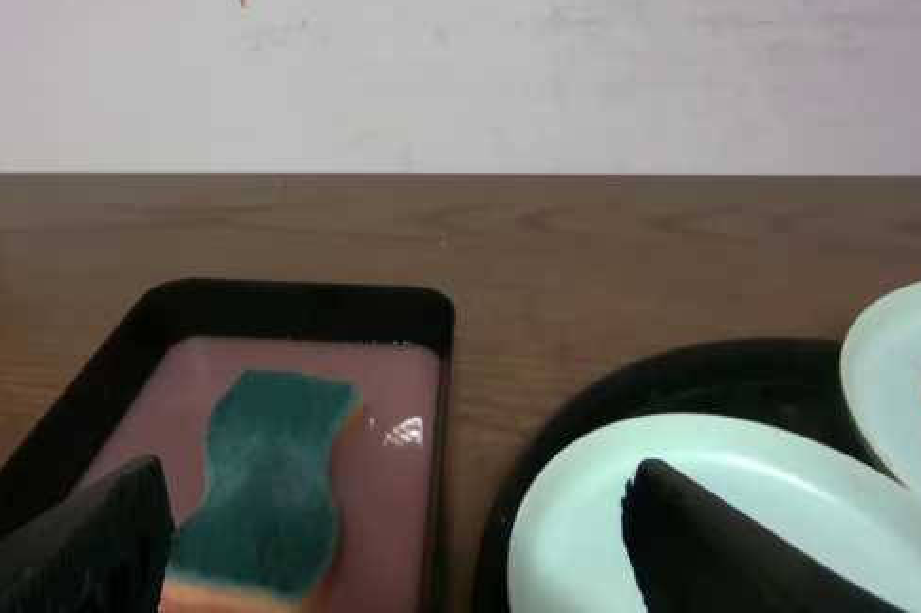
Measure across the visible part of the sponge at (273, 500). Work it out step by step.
True size: about 5.7 cm
Endpoints: (208, 488), (336, 513)
Apparent size = sqrt((336 - 208)^2 + (513 - 488)^2) = 130 px
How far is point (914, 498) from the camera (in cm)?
24.9
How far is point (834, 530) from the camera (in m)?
0.258
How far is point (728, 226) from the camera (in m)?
0.501
